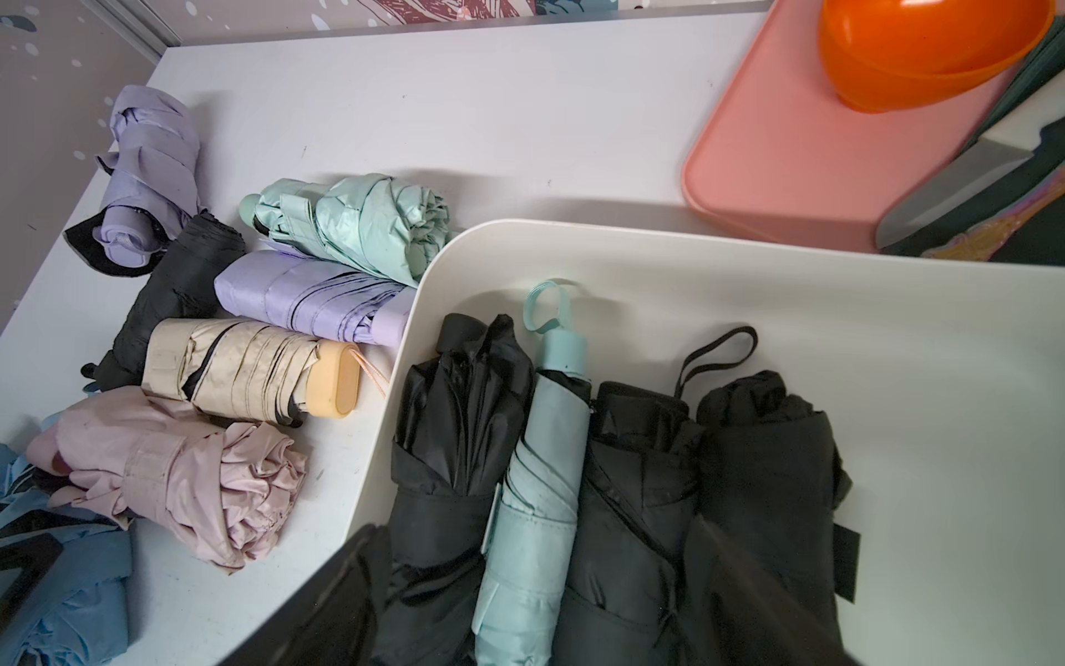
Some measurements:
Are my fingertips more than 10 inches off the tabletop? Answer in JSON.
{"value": false}

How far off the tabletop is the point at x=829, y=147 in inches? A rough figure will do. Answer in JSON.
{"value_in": 0}

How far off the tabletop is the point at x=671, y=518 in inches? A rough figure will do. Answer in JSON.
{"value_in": 2}

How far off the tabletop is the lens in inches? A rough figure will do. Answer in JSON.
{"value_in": 10}

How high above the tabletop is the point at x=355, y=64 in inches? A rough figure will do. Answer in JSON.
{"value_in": 0}

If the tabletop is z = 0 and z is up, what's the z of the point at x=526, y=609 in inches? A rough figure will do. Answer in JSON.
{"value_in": 3}

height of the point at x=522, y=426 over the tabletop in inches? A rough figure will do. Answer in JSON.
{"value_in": 2}

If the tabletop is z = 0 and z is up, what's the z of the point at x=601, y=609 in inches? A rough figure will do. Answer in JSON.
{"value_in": 2}

